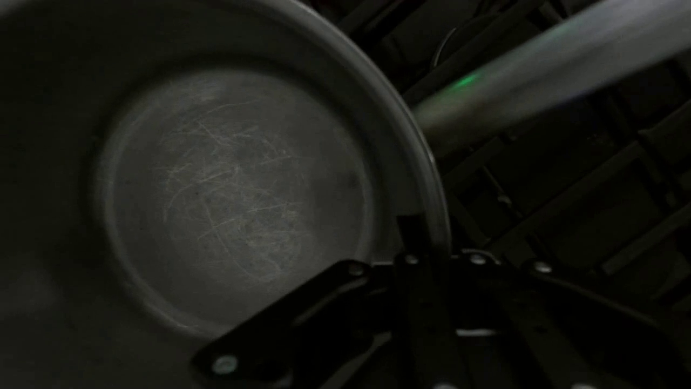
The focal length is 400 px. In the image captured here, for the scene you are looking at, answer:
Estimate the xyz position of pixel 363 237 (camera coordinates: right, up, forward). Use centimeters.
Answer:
(0.9, -2.3, 22.5)

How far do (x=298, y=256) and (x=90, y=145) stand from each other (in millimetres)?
125

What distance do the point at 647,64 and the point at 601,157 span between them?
0.418ft

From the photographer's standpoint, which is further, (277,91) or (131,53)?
(277,91)

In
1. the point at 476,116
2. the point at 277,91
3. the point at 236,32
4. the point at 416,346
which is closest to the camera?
the point at 416,346

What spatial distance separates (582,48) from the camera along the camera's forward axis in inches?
4.48

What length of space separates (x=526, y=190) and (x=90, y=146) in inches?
9.44

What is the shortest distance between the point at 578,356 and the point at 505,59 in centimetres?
8.9

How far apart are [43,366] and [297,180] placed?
0.143 metres

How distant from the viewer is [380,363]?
8.7 centimetres

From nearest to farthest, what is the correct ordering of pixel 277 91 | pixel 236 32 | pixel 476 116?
pixel 476 116
pixel 236 32
pixel 277 91

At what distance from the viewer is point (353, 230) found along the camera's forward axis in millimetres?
226

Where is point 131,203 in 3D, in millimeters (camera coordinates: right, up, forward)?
(-121, -4, 222)

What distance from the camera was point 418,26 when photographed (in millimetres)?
238

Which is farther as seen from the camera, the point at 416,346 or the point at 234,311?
the point at 234,311

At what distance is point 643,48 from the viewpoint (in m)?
0.110

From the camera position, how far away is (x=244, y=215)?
0.738 ft

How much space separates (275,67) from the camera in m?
0.200

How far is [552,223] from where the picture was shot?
234 mm

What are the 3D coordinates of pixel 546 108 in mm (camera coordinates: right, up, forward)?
(62, 27, 124)

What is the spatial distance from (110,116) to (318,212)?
0.392 feet

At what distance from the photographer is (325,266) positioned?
231 mm

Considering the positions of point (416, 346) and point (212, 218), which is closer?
point (416, 346)
